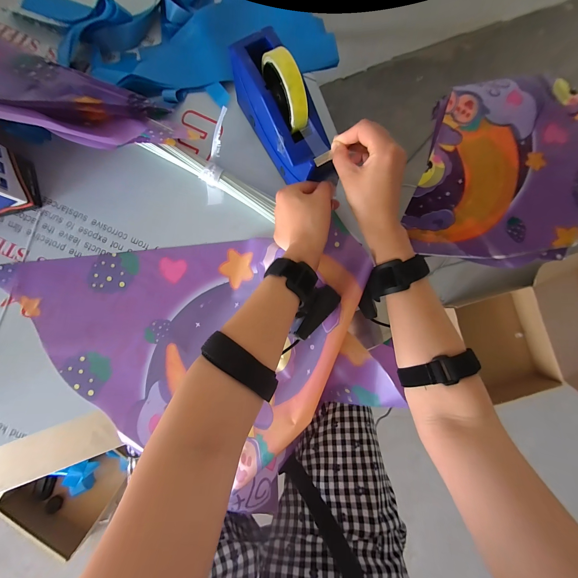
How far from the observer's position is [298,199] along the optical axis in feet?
0.95

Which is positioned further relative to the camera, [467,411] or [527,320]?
[527,320]

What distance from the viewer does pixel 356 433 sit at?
0.38 meters

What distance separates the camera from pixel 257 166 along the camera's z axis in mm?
454

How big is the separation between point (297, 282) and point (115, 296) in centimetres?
30.4

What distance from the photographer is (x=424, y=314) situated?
0.26 meters

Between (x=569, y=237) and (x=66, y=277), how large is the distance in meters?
0.84

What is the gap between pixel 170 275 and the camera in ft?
1.28

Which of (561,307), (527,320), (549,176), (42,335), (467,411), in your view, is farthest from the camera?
(561,307)

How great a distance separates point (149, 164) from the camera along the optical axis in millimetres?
395

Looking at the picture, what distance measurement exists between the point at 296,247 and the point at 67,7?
25.66 inches

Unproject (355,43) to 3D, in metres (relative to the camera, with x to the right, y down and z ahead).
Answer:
(0.241, -0.883, 0.909)

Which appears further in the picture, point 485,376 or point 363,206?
point 485,376

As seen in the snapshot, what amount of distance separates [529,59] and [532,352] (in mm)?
1155

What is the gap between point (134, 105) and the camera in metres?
0.37

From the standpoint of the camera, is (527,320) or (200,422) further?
(527,320)

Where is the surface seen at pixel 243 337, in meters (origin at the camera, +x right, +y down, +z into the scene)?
(-0.039, 0.041, 0.216)

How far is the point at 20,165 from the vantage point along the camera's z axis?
37.7 centimetres

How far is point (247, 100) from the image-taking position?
14.50 inches

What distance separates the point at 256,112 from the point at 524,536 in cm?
50.1

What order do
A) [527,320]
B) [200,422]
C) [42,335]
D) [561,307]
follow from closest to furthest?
[200,422] → [42,335] → [527,320] → [561,307]

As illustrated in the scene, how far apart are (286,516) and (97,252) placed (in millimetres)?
492

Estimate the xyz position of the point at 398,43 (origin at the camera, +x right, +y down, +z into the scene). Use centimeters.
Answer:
(41.2, -92.2, 94.6)
